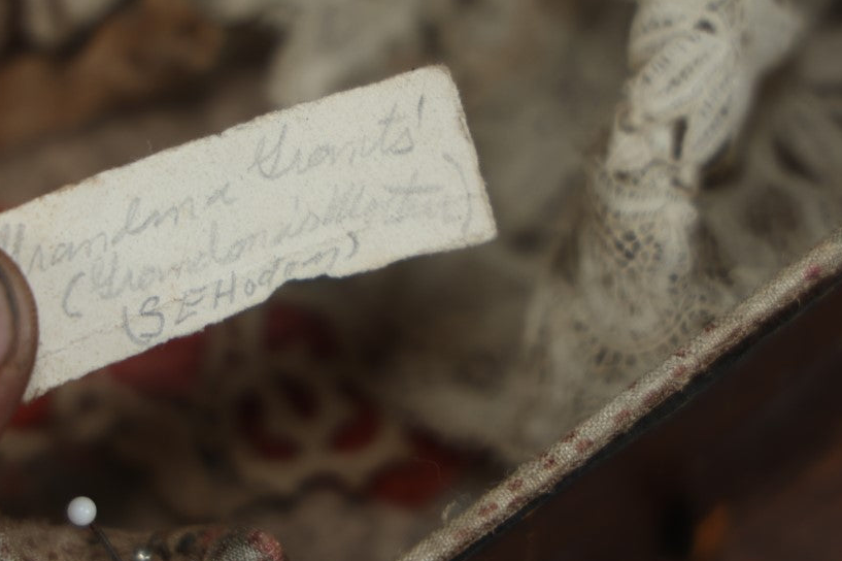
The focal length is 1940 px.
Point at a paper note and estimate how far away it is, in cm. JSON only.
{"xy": [244, 220], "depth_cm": 17.6}
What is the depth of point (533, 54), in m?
0.245
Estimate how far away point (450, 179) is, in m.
0.180
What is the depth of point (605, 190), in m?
0.199
